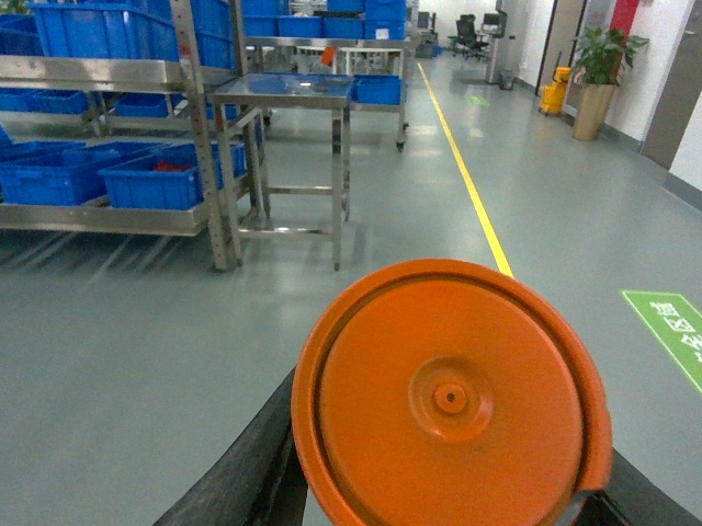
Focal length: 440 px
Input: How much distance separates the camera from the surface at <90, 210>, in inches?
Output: 69.0
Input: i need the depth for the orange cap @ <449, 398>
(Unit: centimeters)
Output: 6.8
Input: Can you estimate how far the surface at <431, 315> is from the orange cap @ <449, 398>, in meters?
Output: 0.013
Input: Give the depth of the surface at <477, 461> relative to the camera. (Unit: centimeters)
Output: 6.6
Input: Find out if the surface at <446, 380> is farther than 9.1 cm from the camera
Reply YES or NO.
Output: NO
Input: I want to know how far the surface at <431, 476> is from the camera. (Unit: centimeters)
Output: 6.6
